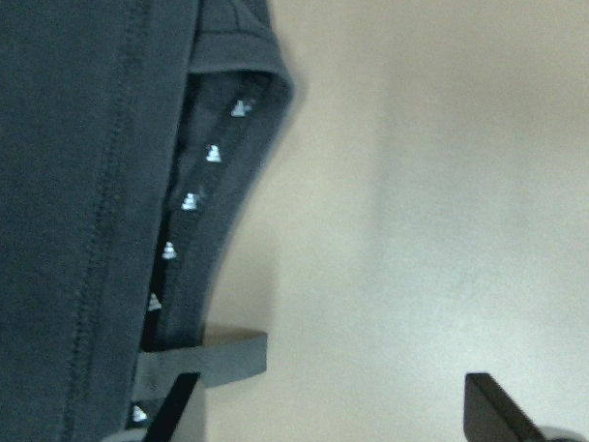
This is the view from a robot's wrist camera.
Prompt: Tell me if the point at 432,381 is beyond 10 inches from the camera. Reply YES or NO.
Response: NO

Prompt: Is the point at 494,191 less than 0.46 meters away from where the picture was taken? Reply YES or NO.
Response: YES

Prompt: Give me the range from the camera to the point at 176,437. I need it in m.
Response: 0.113 meters

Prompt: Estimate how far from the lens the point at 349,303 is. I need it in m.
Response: 0.209 meters

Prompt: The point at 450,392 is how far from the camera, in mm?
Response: 218 millimeters

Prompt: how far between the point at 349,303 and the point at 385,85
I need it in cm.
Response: 10.9 centimeters

